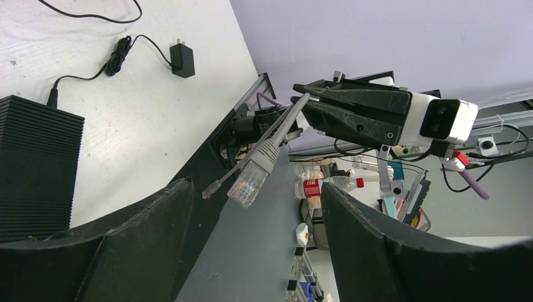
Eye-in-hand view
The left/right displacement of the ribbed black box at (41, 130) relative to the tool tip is twenty-one centimetres to the left.
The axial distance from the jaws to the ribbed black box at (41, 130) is ten centimetres.
